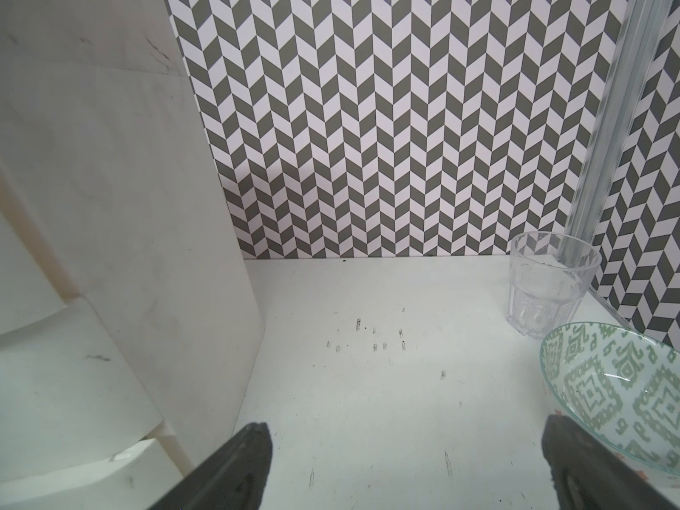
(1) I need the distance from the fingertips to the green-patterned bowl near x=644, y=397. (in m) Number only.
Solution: 0.244
